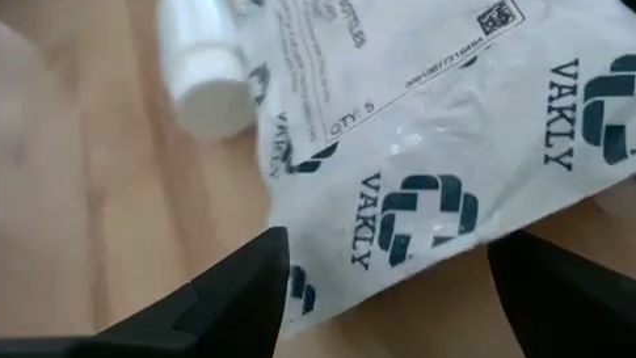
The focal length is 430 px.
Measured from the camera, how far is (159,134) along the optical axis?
22.1cm

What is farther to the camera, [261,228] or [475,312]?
[261,228]

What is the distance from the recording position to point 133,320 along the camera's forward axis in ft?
0.213

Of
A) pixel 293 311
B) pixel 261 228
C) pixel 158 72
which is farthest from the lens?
pixel 158 72

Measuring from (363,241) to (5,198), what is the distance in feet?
0.858

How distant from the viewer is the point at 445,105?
9.4 cm

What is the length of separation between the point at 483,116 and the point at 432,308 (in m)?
0.062

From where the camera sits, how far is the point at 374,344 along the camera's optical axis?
127 mm

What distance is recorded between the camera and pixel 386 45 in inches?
4.40

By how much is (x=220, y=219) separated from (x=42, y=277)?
0.360 ft

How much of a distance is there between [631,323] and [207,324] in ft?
0.199

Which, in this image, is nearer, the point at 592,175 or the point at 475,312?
the point at 592,175

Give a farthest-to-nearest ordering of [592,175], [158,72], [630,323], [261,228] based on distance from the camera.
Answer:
[158,72], [261,228], [592,175], [630,323]

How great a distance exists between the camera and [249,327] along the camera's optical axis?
3.11 inches

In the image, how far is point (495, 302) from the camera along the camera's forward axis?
116 millimetres

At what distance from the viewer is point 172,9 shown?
0.190 m

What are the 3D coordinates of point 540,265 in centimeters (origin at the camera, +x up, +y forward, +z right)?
(-1.7, 8.0, 4.4)

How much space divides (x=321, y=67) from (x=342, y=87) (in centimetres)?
1.3

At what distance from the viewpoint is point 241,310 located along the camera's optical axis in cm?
7.5

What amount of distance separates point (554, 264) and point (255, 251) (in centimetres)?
6.0

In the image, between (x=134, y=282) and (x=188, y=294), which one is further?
(x=134, y=282)

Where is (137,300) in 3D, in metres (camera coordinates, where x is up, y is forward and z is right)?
(-0.050, 0.180, -0.074)

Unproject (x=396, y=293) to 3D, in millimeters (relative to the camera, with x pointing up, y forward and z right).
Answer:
(-35, 130, 24)
